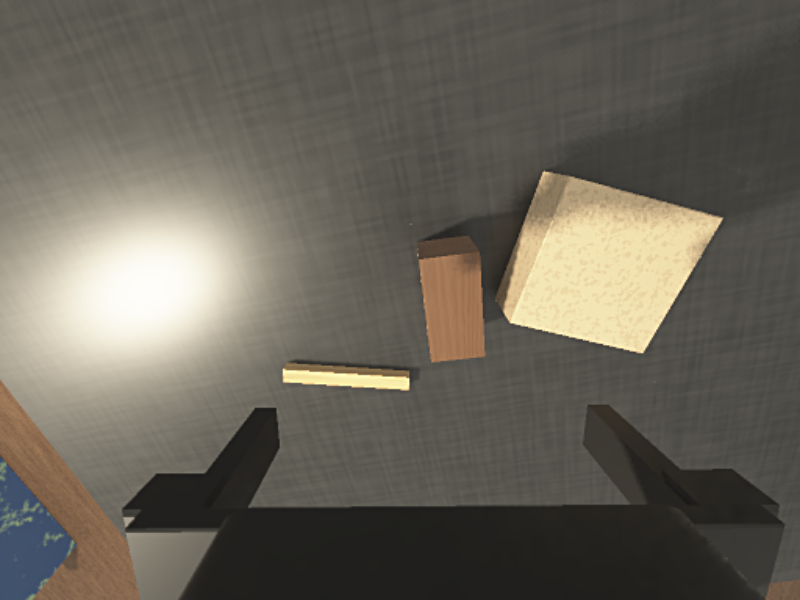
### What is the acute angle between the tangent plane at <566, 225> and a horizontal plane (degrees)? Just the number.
0

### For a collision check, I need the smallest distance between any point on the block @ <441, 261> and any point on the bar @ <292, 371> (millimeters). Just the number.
34

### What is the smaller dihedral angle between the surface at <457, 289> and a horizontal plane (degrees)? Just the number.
0

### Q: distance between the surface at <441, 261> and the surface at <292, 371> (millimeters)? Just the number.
136

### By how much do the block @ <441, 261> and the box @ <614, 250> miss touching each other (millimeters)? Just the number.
15

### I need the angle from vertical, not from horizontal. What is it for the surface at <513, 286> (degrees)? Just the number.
0

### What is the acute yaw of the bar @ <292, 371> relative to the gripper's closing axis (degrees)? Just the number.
5

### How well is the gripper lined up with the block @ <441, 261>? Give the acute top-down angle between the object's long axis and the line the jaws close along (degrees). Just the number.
83

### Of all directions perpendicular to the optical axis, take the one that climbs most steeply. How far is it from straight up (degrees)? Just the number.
67

